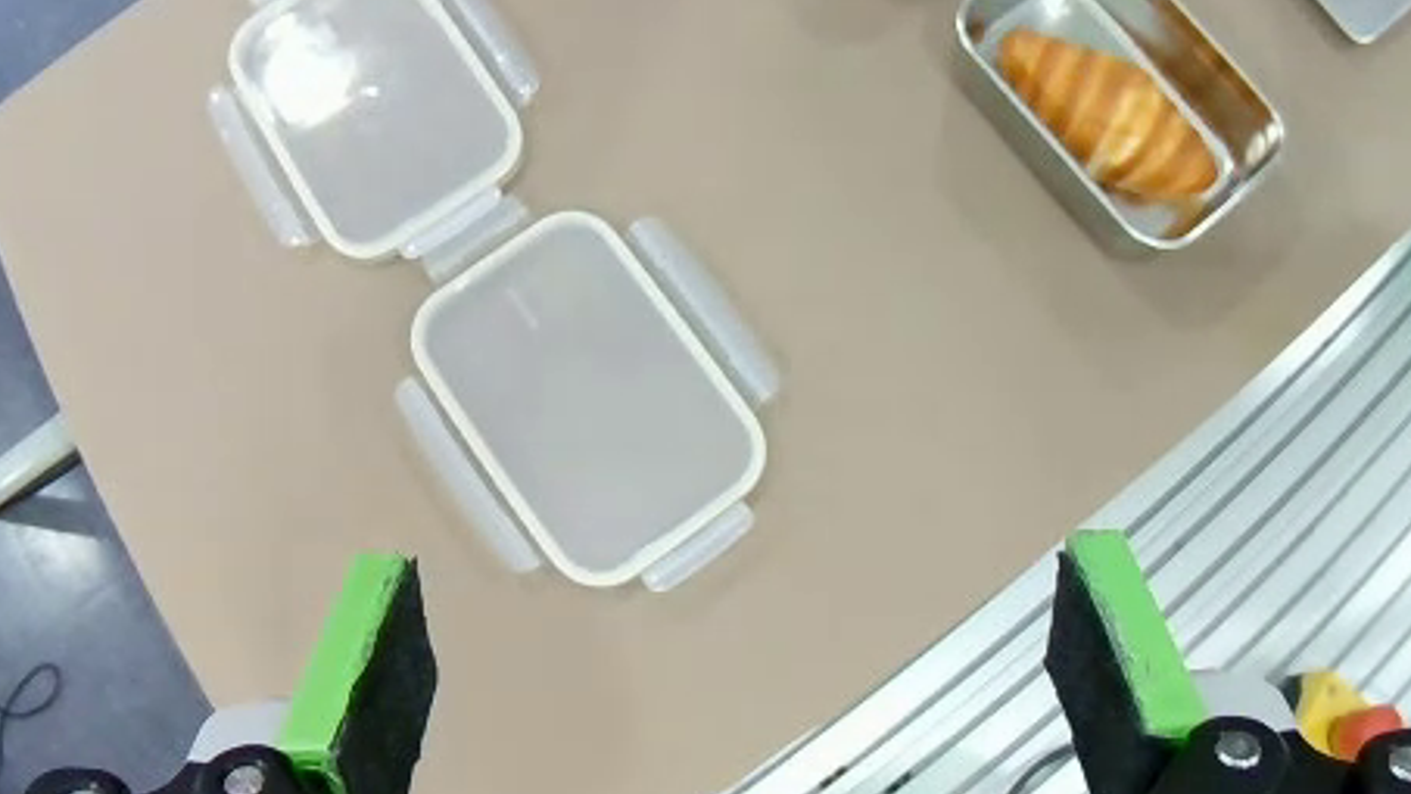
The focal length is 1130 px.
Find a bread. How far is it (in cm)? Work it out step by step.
Position in the image: (1104, 110)
Edges: (1034, 32), (1185, 197)
Apparent size = sqrt((1185 - 1034)^2 + (197 - 32)^2) = 224 px
Actual size: about 13.0 cm
Distance = focal length * actual size / apparent size = 1130 * 13.0 / 224 = 65.6 cm
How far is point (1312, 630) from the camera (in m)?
0.696
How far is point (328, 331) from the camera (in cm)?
60.1
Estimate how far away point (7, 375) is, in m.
1.469
